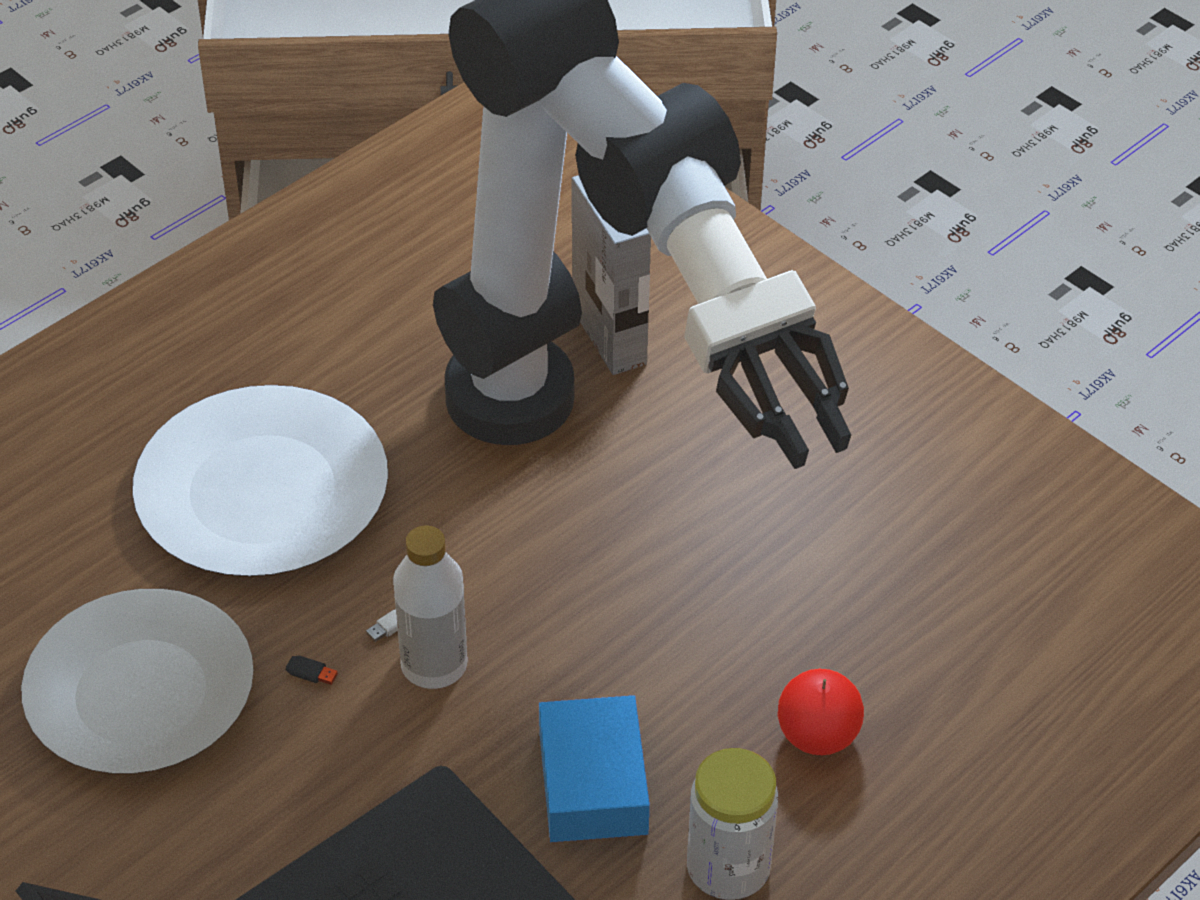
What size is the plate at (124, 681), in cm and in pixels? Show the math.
Actual size ≈ 18.1 cm
Edges: (23, 681), (251, 681)
Size in the image = 251 − 23 = 228 px
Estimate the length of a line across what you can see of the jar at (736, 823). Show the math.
Actual size ≈ 6.2 cm
Edges: (689, 819), (774, 827)
Size in the image = √((774 − 689)² + (827 − 819)²) = 85 px
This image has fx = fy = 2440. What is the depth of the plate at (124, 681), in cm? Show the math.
Distance from the camera = focal length × actual size / size in the image = 2440 × 18.1 / 228 = 193.7 cm
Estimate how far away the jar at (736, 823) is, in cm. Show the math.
Distance from the camera = focal length × actual size / size in the image = 2440 × 6.2 / 85 = 178.0 cm
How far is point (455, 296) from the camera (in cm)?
205.0
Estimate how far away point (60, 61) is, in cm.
366.4
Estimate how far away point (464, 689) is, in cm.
196.3
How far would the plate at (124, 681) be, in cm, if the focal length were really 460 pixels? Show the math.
Distance from the camera = focal length × actual size / size in the image = 460 × 18.1 / 228 = 36.5 cm
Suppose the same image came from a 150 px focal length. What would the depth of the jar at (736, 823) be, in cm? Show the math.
Distance from the camera = focal length × actual size / size in the image = 150 × 6.2 / 85 = 10.9 cm
